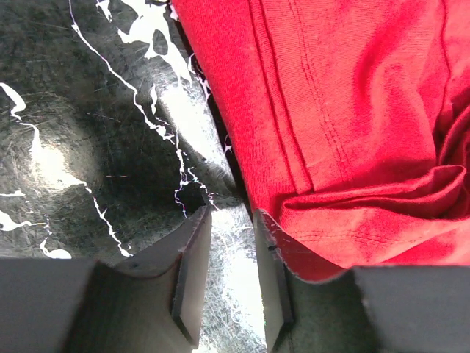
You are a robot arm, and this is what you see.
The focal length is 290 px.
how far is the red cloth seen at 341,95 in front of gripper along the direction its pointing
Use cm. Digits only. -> 4.5
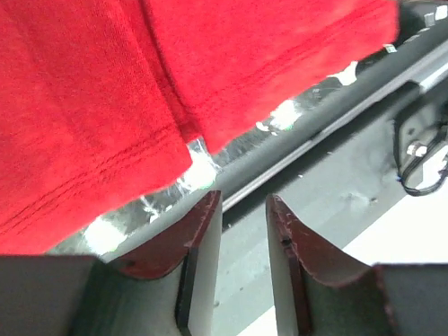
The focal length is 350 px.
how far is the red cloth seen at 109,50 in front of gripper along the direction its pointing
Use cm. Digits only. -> 2.9
